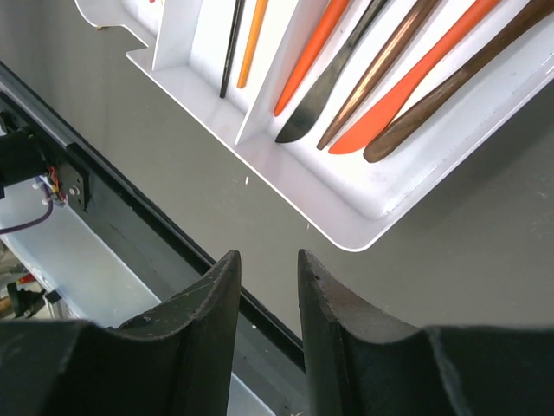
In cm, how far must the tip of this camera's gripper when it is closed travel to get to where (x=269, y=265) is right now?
16.1

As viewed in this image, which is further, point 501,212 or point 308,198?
point 308,198

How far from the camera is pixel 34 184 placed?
556mm

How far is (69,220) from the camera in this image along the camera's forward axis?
0.540m

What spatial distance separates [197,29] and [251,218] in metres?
0.148

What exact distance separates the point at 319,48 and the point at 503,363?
186mm

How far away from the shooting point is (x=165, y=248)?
401 millimetres

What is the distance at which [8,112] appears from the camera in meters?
0.469

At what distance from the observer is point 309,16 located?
0.171m

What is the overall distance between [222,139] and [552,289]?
0.205 meters

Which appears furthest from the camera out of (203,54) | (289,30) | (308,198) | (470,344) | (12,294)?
(12,294)

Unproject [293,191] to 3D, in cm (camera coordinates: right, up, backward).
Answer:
(1.0, 1.2, -21.1)

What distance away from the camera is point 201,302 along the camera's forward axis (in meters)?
0.088

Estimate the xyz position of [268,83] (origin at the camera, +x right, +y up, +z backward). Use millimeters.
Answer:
(-5, 72, -193)

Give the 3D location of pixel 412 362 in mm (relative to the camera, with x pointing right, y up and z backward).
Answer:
(15, -16, -37)

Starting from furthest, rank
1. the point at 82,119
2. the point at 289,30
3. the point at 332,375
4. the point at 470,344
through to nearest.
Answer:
the point at 82,119, the point at 289,30, the point at 332,375, the point at 470,344

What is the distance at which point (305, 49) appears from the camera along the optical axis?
0.190 m

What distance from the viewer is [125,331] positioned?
6.4cm

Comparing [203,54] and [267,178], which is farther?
[203,54]

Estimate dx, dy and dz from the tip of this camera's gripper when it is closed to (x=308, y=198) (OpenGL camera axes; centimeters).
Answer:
(2.4, 2.8, -6.4)

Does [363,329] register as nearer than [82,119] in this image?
Yes

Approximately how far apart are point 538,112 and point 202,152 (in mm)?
228

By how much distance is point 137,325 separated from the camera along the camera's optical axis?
0.228 feet

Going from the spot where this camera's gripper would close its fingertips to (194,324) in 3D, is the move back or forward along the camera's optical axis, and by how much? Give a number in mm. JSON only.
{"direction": "back", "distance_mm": 77}

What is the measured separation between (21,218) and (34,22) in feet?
1.657

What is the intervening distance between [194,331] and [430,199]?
169 mm

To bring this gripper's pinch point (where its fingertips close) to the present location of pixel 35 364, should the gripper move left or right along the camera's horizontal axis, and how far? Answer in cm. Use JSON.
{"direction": "left", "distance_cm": 1.9}
